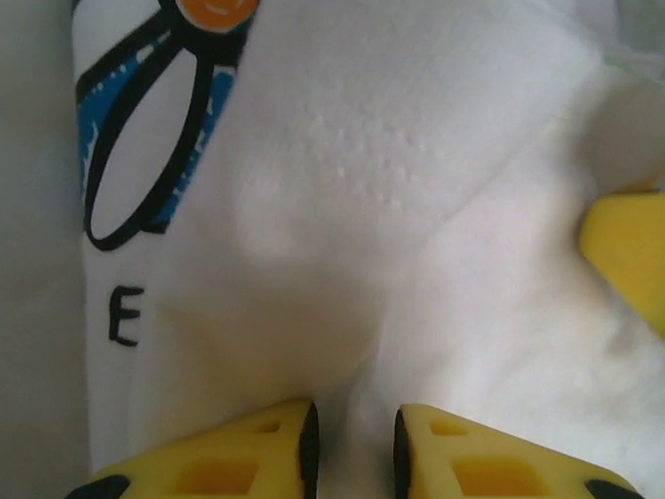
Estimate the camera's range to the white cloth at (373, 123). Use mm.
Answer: roughly 83 mm
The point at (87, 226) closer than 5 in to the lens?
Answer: yes
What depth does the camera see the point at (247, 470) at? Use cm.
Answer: roughly 7.2 cm
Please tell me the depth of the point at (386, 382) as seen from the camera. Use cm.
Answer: roughly 10.7 cm
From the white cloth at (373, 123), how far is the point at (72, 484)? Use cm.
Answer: roughly 7.5 cm
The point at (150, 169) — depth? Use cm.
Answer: roughly 8.6 cm
